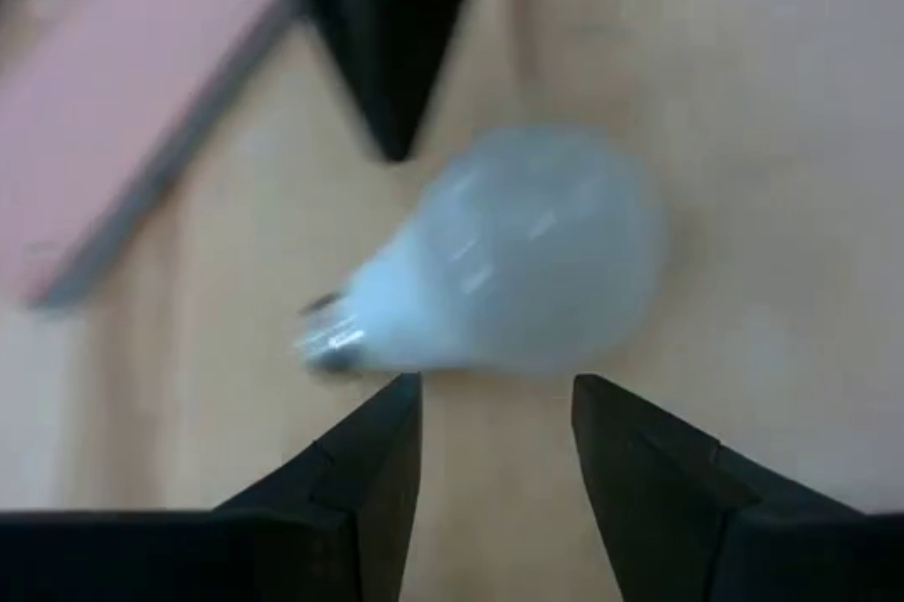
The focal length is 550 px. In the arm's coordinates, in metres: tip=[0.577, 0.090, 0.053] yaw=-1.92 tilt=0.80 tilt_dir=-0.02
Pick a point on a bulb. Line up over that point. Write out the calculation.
Bulb: pixel (496, 272)
Spot straight below the gripper: (536, 429)
Gap right in the picture ≈ 0.002 m
Gap up in the picture ≈ 0.025 m
Picture right, in the arm's axes = (cos(yaw), sin(yaw)) = (cos(-1.92), sin(-1.92)) = (-0.342, -0.940)
Picture up, in the arm's axes = (-sin(yaw), cos(yaw)) = (0.940, -0.342)
Move = gap right × picture right + gap up × picture up = 0.002 × (-0.342, -0.940) + 0.025 × (0.940, -0.342) = (0.023, -0.010) m
Target = tip + move = (0.577, 0.090) + (0.023, -0.010) = (0.600, 0.080) m
Distance to move = √(0.023² + (-0.010)²) = 0.025 m
Already lined up (within 0.02 m)? 0.025 ≥ 0.02, so no
